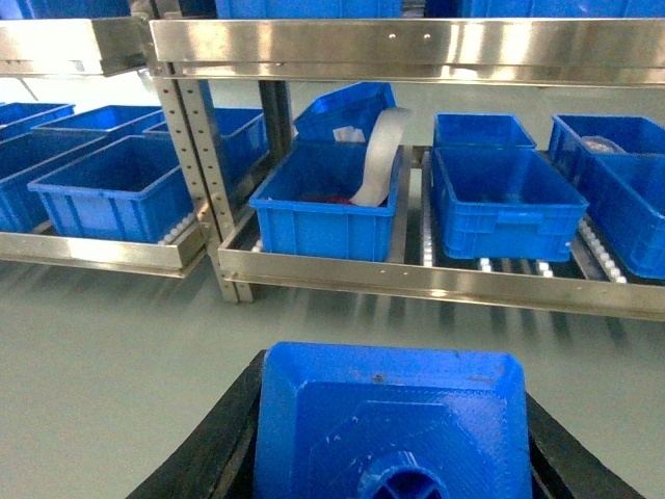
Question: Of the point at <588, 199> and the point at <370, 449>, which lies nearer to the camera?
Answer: point at <370, 449>

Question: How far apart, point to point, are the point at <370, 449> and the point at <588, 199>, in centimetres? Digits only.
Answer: 150

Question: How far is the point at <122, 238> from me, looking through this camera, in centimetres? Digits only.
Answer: 121

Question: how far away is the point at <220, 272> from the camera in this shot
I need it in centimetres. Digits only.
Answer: 137

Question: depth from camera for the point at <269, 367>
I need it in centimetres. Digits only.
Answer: 7

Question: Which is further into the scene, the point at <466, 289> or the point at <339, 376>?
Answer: point at <466, 289>

